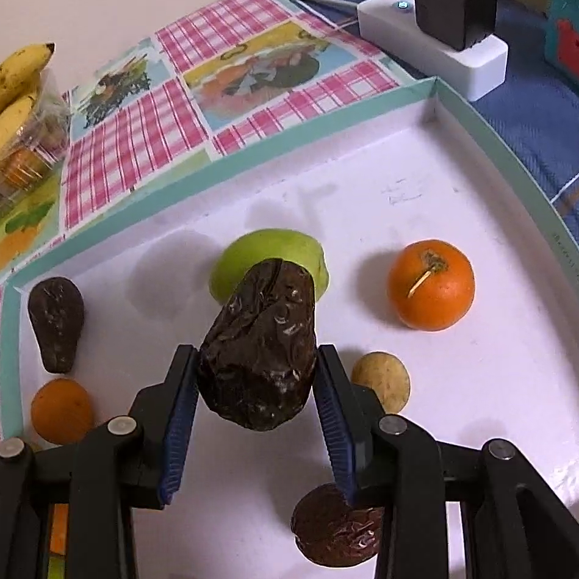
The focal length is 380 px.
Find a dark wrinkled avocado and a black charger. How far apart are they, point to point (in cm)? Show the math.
Dark wrinkled avocado: at (261, 344), depth ≈ 10.8 cm
Black charger: at (443, 17), depth ≈ 16.8 cm
Gap across the image ≈ 20.2 cm
Depth gap = 16.8 - 10.8 = 6.0 cm
Straight-line distance = √(gap across the image² + depth gap²) = √(20.2² + 6.0²) = 21.1 cm
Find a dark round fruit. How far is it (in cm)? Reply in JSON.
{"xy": [336, 527], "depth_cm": 9.8}
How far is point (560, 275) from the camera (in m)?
0.121
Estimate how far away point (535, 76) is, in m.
0.180
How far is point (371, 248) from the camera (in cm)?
16.8
